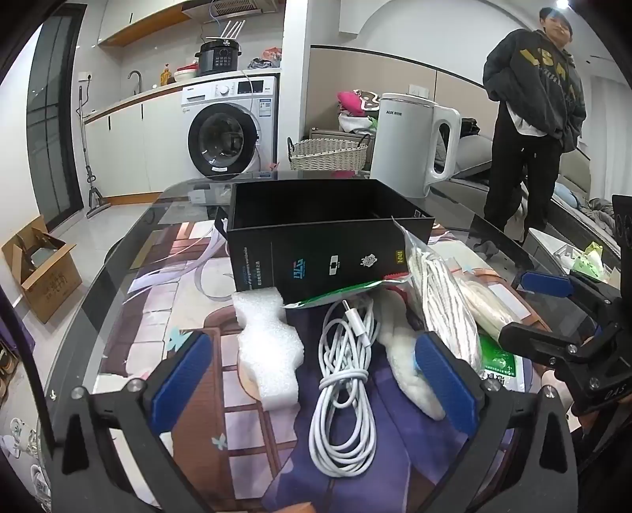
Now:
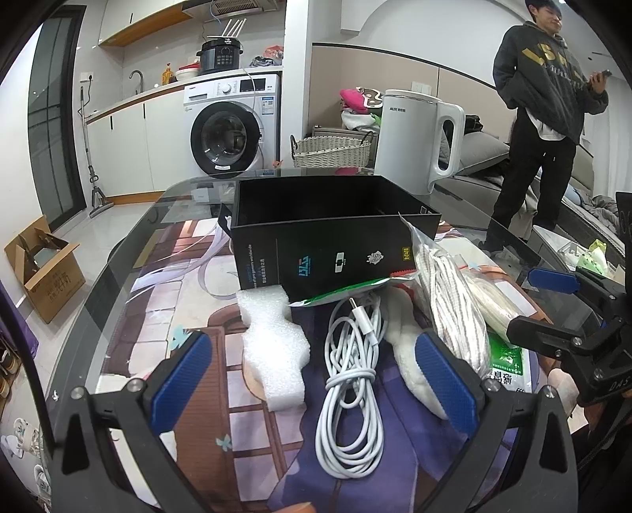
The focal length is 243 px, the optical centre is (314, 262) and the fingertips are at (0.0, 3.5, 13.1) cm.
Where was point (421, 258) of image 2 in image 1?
[414, 261]
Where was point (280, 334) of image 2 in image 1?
[275, 335]
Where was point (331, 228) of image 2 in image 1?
[326, 231]
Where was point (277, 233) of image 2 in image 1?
[272, 236]
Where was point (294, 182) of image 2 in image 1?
[290, 185]
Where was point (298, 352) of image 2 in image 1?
[292, 353]
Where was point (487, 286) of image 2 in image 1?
[481, 289]
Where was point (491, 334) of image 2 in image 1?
[483, 335]
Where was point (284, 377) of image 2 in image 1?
[278, 378]
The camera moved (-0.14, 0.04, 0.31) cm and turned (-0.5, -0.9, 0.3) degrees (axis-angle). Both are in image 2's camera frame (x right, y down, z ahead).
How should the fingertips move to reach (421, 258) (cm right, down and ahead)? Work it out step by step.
Match in image 1: (414, 261)
Lens distortion: small
With the camera's turn undone = (414, 261) rotated by (0.5, 0.9, -0.3) degrees = (418, 258)
Shift in x = 418 - 421 = -3 px, too small to triangulate
Depth by eye ≈ 14.8 cm
Right of the camera ≈ 7.0 cm
Down from the camera ≈ -0.3 cm
From the fingertips = (right, down, depth) - fingertips = (7.0, -0.3, 14.8) - (0.0, 3.5, 13.1) = (7.0, -3.8, 1.7) cm
Is that point where the fingertips would close? no
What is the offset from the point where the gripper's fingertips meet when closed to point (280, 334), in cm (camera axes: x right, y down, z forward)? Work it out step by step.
Match in image 1: (275, 335)
Lens distortion: small
With the camera's turn undone = (275, 335) rotated by (0.5, 0.9, -0.3) degrees = (279, 333)
Shift in x = 279 - 280 = -1 px, too small to triangulate
Depth by eye ≈ 14.8 cm
Right of the camera = (x - centre x) × depth / focal length = (280 - 314) × 14.8 / 243 = -2.1 cm
Down from the camera = (y - centre y) × depth / focal length = (334 - 262) × 14.8 / 243 = 4.4 cm
From the fingertips = (right, down, depth) - fingertips = (-2.1, 4.4, 14.8) - (0.0, 3.5, 13.1) = (-2.1, 0.9, 1.7) cm
Is that point where the fingertips would close? maybe
